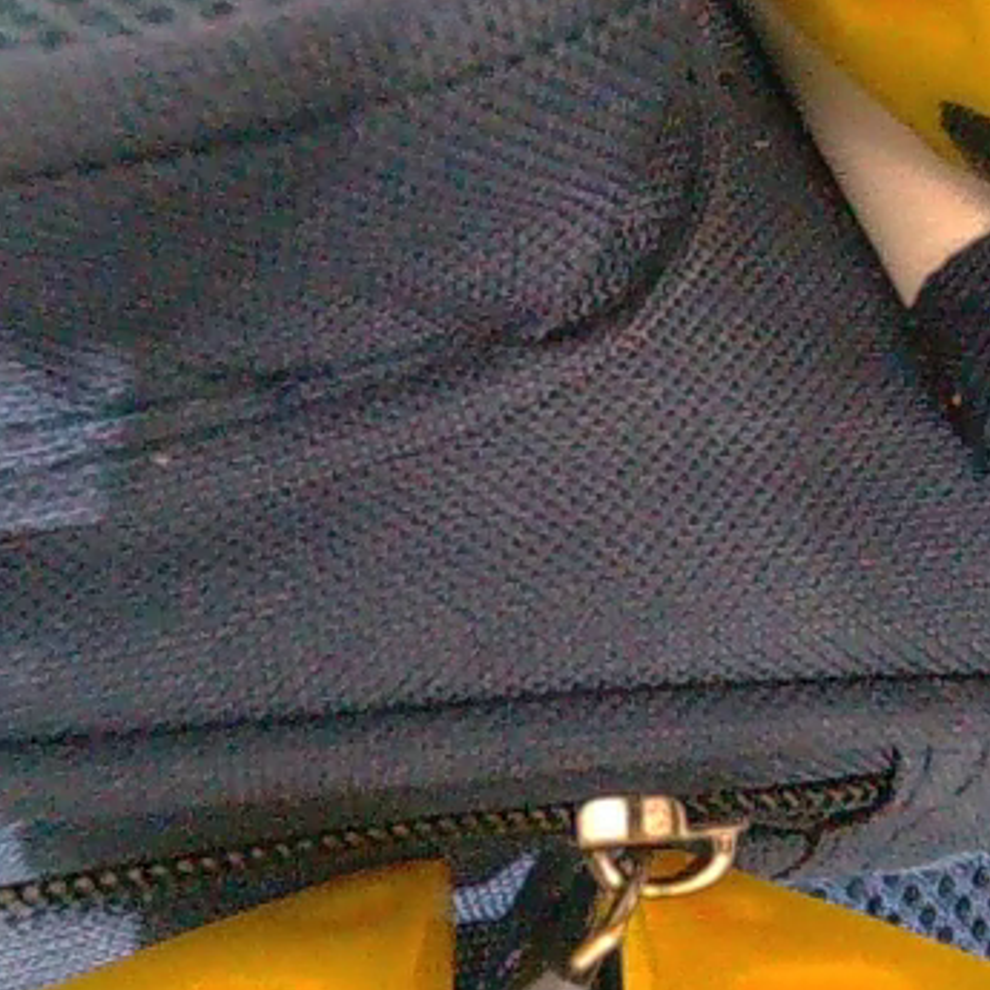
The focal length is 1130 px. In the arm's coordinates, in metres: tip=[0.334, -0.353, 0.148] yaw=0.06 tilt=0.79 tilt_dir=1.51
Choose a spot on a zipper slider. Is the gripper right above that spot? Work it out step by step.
Zipper slider: at (632, 850)
Going straight down, the gripper lands at: (532, 915)
Error right in the image ≈ 0.005 m
Error up in the image ≈ 0.005 m
Image right, in the arm's axes = (cos(yaw), sin(yaw)) = (cos(0.06), sin(0.06)) = (0.998, 0.060)
Image up, in the arm's axes = (-sin(yaw), cos(yaw)) = (-0.060, 0.998)
Move = error right × image right + error up × image up = 0.005 × (0.998, 0.060) + 0.005 × (-0.060, 0.998) = (0.005, 0.005) m
New position = tip + move = (0.334, -0.353) + (0.005, 0.005) = (0.339, -0.348) m
Length of the move = √(0.005² + 0.005²) = 0.007 m
Lined up (within 0.02 m)? 0.007 < 0.02, so yes
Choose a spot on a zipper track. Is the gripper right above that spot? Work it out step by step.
Zipper track: at (804, 807)
Going straight down, the gripper lands at: (532, 915)
Error right in the image ≈ 0.019 m
Error up in the image ≈ 0.007 m
Image right, in the arm's axes = (cos(yaw), sin(yaw)) = (cos(0.06), sin(0.06)) = (0.998, 0.060)
Image up, in the arm's axes = (-sin(yaw), cos(yaw)) = (-0.060, 0.998)
Move = error right × image right + error up × image up = 0.019 × (0.998, 0.060) + 0.007 × (-0.060, 0.998) = (0.019, 0.008) m
New position = tip + move = (0.334, -0.353) + (0.019, 0.008) = (0.353, -0.345) m
Length of the move = √(0.019² + 0.008²) = 0.021 m
Lined up (within 0.02 m)? 0.021 ≥ 0.02, so no
